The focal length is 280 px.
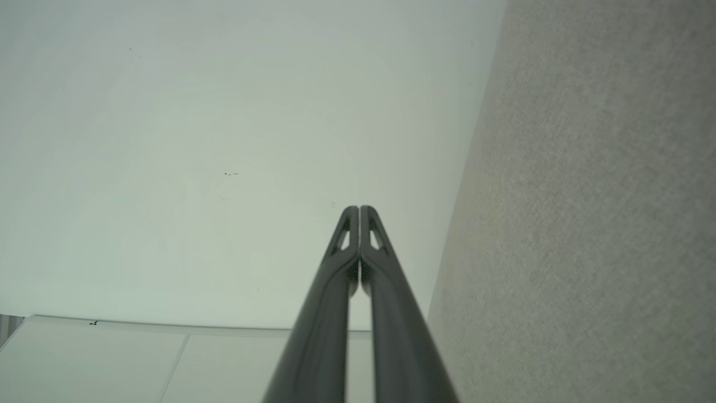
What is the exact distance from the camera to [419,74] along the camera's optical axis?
528 mm

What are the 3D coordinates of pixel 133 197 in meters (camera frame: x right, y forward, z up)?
(-0.604, 0.720, 0.000)

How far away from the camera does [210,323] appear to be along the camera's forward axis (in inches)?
41.02

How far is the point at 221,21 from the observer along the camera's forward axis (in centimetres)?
49.1

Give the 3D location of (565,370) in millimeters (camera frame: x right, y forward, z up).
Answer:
(149, 187, -124)

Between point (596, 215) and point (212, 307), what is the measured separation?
1.153 m

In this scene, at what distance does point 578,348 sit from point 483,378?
0.592 feet

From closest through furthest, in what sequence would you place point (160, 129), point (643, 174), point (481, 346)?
point (643, 174) < point (481, 346) < point (160, 129)

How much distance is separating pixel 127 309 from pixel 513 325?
1.349 metres

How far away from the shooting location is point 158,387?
28.93 inches

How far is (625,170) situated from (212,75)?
639mm

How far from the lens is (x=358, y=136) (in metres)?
0.607

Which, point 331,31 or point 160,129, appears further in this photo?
point 160,129

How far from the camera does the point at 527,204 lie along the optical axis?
0.777 ft

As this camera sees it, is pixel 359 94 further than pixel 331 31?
Yes

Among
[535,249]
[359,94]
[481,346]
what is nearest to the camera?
[535,249]

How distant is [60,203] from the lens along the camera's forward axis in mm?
739

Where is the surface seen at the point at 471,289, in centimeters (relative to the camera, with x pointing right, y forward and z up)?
(15.2, 36.2, -12.2)

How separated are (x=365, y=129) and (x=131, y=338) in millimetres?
1023

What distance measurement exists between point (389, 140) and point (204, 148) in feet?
1.413

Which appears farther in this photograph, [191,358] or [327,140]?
[191,358]

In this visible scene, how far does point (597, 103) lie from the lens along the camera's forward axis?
164mm

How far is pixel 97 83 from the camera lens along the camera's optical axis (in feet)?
1.830
